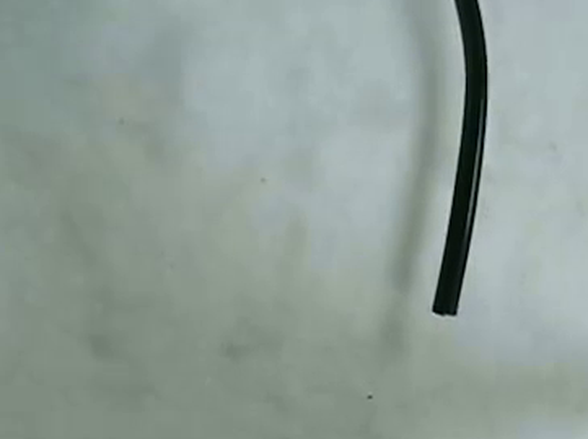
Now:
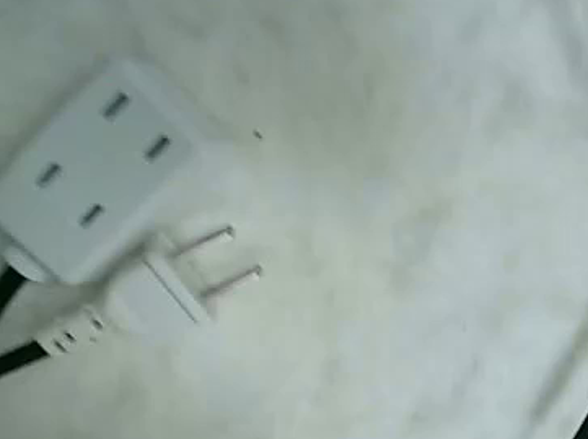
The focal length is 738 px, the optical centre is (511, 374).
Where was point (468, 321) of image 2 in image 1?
[265, 172]
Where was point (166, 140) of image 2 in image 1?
out of view
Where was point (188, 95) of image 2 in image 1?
out of view
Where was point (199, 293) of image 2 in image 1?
out of view
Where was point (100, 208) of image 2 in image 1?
out of view
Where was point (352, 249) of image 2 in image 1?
[81, 122]
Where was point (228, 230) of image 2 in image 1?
out of view
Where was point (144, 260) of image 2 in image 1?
out of view
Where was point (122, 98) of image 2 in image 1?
out of view
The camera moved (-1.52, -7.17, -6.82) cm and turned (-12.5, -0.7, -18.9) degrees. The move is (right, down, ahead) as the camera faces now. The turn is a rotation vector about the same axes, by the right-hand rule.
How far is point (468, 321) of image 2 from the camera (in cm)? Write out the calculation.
Same point in image 1: (265, 172)
Lens distortion: small
Without the rotation = (265, 172) rotated by (12.5, 0.7, 18.9) degrees = (365, -89)
Shift in y = -89 − 321 = -410 px
Pixels from centre = -89 − 374 = -463 px
Depth = (focal length × move down − pixels from centre × move ahead) / shift = (738 × (-7.17) − (-463) × (-6.82)) / (-410) = (-5291.46 − 3157.66) / (-410) = -8449.12 / (-410) = 20.6 cm
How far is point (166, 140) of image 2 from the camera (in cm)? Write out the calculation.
Same point in image 1: out of view, so can't triangulate
Estimated depth ≈ 18.9 cm
